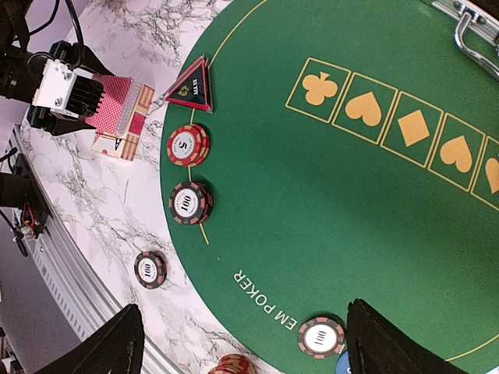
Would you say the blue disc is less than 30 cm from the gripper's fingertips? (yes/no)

yes

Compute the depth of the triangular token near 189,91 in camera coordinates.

about 26.8 cm

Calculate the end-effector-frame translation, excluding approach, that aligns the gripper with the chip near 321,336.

6.4 cm right, 10.9 cm down

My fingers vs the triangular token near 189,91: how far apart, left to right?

5.6 cm left

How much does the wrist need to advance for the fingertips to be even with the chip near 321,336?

about 5.6 cm

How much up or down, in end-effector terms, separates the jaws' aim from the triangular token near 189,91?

5.9 cm up

